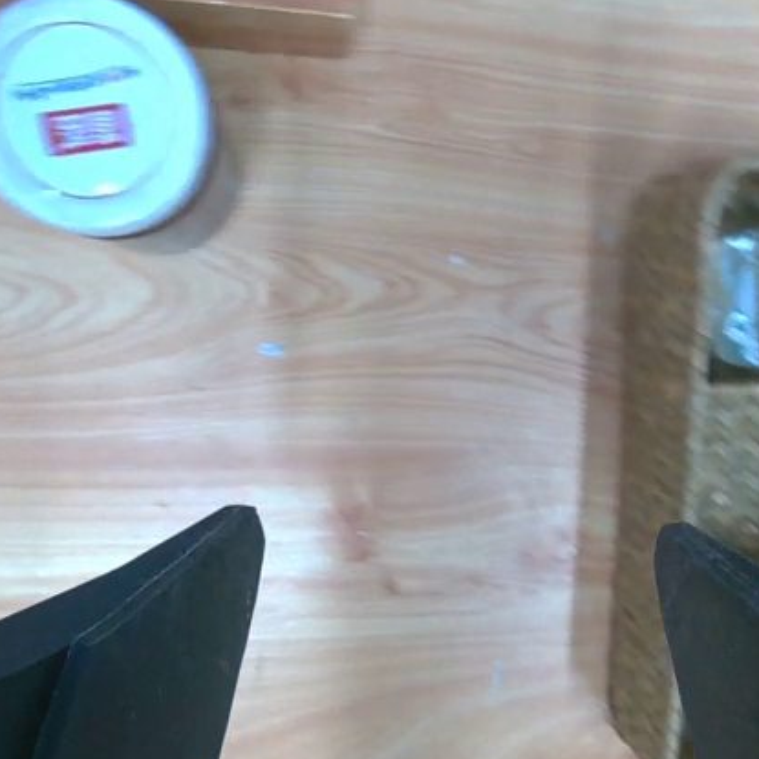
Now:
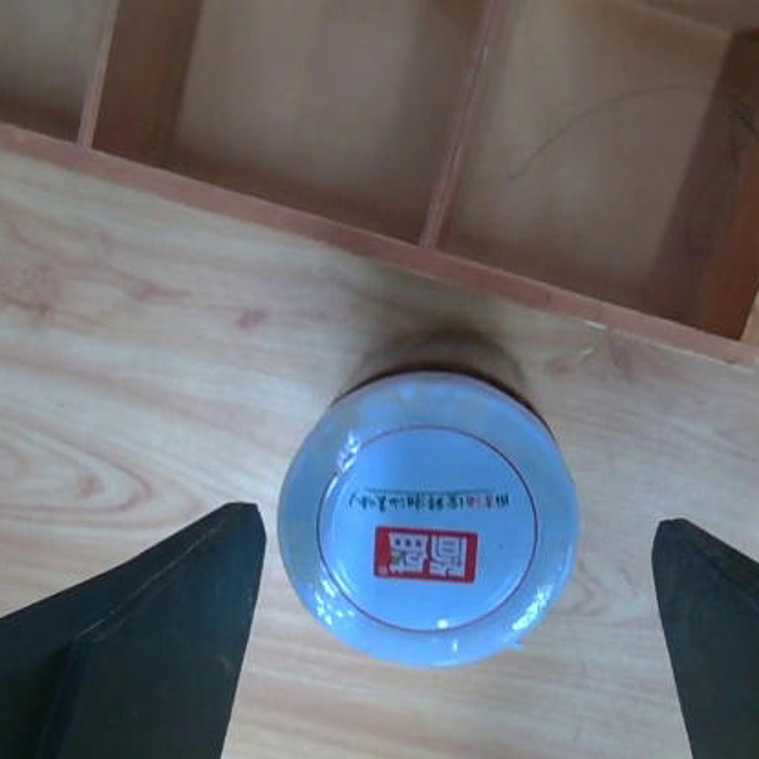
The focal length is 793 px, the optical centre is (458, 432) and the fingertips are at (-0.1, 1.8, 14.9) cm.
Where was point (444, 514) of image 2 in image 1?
[90, 92]
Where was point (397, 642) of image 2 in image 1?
[88, 210]
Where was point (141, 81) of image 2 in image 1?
out of view
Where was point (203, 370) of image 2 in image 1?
out of view
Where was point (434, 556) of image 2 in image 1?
[93, 129]
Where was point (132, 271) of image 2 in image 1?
out of view
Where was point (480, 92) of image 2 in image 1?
out of view
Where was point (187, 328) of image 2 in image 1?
out of view
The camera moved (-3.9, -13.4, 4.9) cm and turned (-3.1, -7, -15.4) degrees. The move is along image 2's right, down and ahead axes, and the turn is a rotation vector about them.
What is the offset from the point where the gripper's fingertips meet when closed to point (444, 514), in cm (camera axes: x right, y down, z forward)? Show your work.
Match in image 1: (90, 92)
Lens distortion: small
With the camera's turn undone = (90, 92) rotated by (3.1, 7, 15.4) degrees = (298, -17)
Shift in y = -17 − 514 = -531 px
Pixels from centre = -17 − 432 = -449 px
Depth = (focal length × move down − pixels from centre × move ahead) / shift = (793 × (-13.4) − (-449) × 4.9) / (-531) = (-10626.2 − (-2200.1)) / (-531) = -8426.1 / (-531) = 15.9 cm
Right of the camera = (x − centre x) × depth / focal length = (444 − 458) × 15.9 / 793 = -0.3 cm
Down from the camera = (y − centre y) × depth / focal length = (514 − 432) × 15.9 / 793 = 1.6 cm
From the fingertips = (right, down, depth) − fingertips = (-0.3, 1.6, 15.9) − (-0.1, 1.8, 14.9) = (-0.2, -0.2, 1.0) cm
Is that point where the fingertips would close? maybe
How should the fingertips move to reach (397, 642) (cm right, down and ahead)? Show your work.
Match in image 1: (88, 210)
Lens distortion: small
With the camera's turn undone = (88, 210) rotated by (3.1, 7, 15.4) degrees = (268, 98)
Shift in y = 98 − 642 = -544 px
Pixels from centre = 98 − 432 = -334 px
Depth = (focal length × move down − pixels from centre × move ahead) / shift = (793 × (-13.4) − (-334) × 4.9) / (-544) = (-10626.2 − (-1636.6)) / (-544) = -8989.6 / (-544) = 16.5 cm
Right of the camera = (x − centre x) × depth / focal length = (397 − 458) × 16.5 / 793 = -1.3 cm
Down from the camera = (y − centre y) × depth / focal length = (642 − 432) × 16.5 / 793 = 4.4 cm
From the fingertips = (right, down, depth) − fingertips = (-1.3, 4.4, 16.5) − (-0.1, 1.8, 14.9) = (-1.2, 2.6, 1.6) cm
Is that point where the fingertips would close? no
